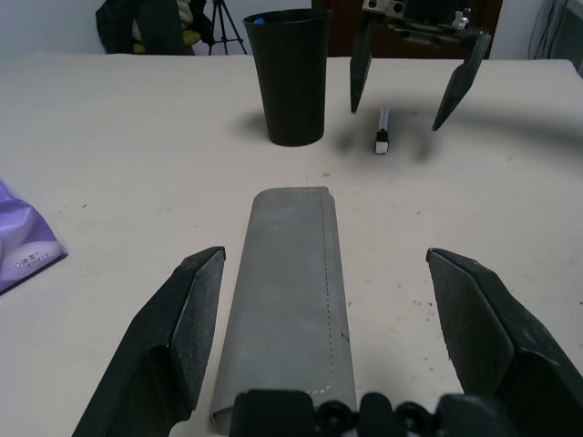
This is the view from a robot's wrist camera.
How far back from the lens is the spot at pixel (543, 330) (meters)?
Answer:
0.08
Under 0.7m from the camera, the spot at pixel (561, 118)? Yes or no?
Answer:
yes
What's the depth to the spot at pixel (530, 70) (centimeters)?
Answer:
50
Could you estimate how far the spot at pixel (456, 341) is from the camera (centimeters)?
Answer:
10
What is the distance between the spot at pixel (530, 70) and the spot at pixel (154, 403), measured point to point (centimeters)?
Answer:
61
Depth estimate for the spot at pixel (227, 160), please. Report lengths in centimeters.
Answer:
35
